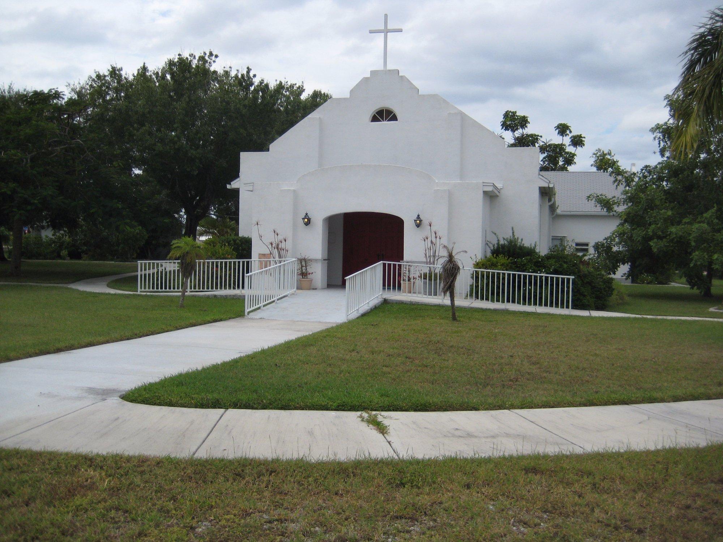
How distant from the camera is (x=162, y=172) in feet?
100

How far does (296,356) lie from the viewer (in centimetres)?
878

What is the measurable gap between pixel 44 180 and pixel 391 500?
68.7 ft

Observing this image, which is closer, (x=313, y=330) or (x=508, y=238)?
(x=313, y=330)

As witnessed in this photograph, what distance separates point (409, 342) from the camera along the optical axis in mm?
10211

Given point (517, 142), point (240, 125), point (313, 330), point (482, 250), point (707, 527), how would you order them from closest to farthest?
point (707, 527)
point (313, 330)
point (482, 250)
point (240, 125)
point (517, 142)

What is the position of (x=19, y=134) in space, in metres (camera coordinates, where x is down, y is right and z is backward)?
(-4.72, -11.82, -20.67)

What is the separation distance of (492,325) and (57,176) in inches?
684

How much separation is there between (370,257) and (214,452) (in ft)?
53.0

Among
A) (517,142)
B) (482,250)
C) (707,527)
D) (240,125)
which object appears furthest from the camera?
(517,142)

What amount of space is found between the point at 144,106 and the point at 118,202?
25.6 ft

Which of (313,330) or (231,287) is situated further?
(231,287)

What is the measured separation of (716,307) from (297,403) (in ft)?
55.4

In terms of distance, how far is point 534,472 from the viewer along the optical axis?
4.55 m

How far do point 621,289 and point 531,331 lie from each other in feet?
38.8

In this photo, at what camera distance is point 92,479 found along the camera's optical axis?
13.6 ft

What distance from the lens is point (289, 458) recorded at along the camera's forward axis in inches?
186

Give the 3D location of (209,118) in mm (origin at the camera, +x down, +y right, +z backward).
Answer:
(-7485, -7467, -29406)

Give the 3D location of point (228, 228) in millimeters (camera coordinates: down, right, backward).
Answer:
(-1734, -5423, -24438)

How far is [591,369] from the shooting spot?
27.8 ft

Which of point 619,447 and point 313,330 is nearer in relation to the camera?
point 619,447

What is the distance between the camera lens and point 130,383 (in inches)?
276

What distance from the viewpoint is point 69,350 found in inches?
354
